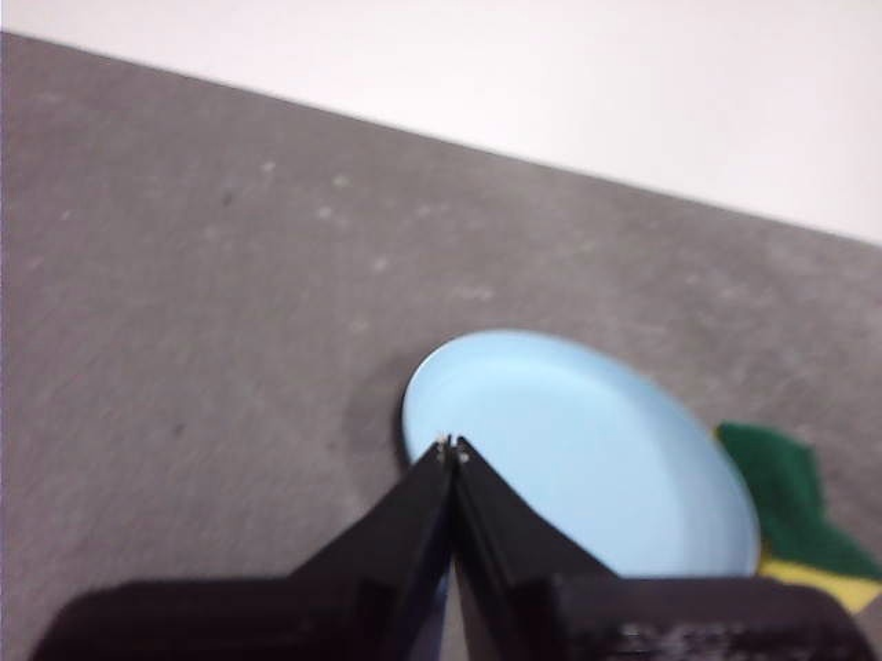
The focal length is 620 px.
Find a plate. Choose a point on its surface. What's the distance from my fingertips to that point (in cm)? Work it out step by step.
Where the fingertips would meet: pixel (451, 457), depth ≈ 13.3 cm
Plate: pixel (596, 446), depth ≈ 38.6 cm
Ahead = object depth - fingertip depth = 38.6 - 13.3 = 25.3 cm
Right of the fingertips ≈ 8.9 cm
Down from the fingertips ≈ 4.4 cm
Total distance = sqrt(ahead^2 + right^2 + down^2) = sqrt(25.3^2 + 8.9^2 + 4.4^2) = 27.2 cm
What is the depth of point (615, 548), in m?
0.323
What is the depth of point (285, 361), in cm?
36.4
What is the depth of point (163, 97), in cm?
61.6
